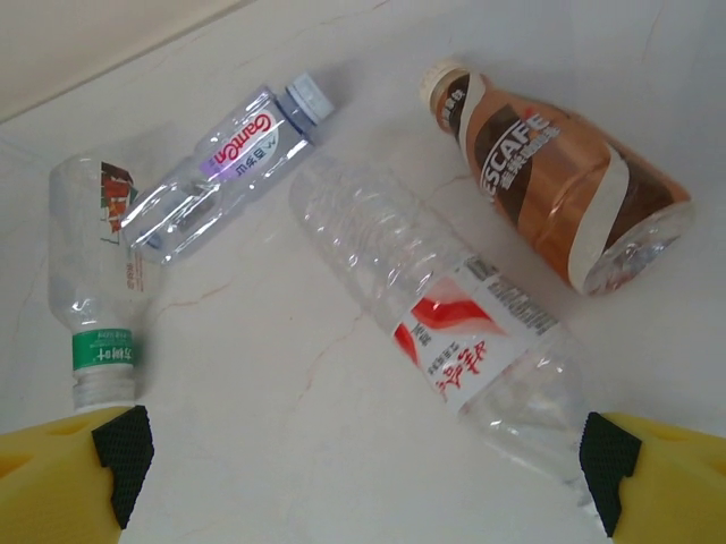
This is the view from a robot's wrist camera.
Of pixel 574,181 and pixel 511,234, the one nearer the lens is pixel 574,181.
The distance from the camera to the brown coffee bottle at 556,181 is 18.6 cm.
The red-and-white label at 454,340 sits 18.4 cm from the camera.
